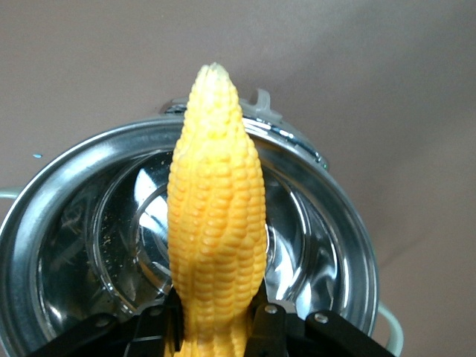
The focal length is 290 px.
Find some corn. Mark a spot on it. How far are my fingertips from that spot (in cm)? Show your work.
Where the fingertips would meet: pixel (220, 284), depth: about 16.4 cm
Corn: pixel (216, 189), depth: about 10.6 cm
Forward = object depth - fingertip depth = 10.6 - 16.4 = -5.8 cm
Right of the fingertips: about 0.2 cm
Down from the fingertips: about -5.6 cm
Total distance = sqrt(forward^2 + right^2 + down^2) = sqrt((-5.8)^2 + 0.2^2 + (-5.6)^2) = 8.1 cm
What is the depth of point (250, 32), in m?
0.26
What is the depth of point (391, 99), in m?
0.28
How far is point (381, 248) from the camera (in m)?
0.32
